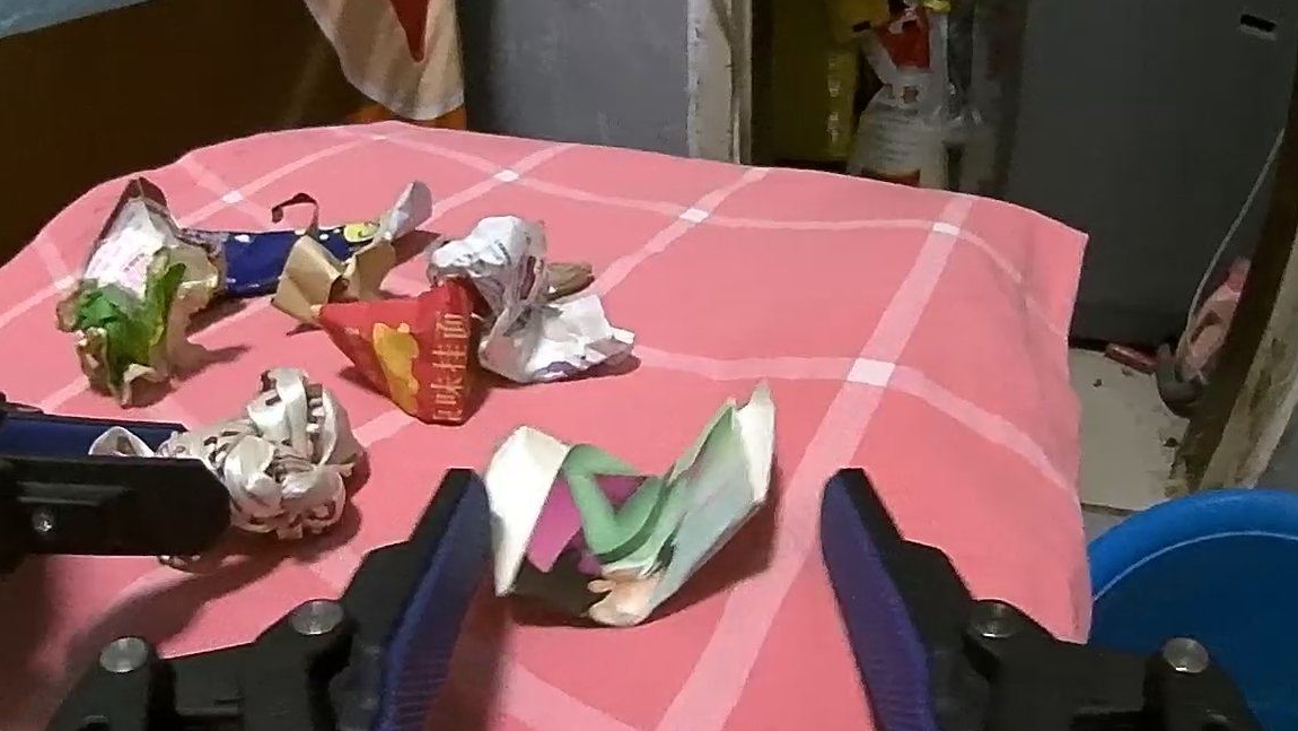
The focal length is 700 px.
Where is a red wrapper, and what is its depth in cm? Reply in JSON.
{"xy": [404, 347], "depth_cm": 16.8}
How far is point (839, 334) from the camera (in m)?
0.18
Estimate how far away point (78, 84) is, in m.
0.30
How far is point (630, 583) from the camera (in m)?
0.11
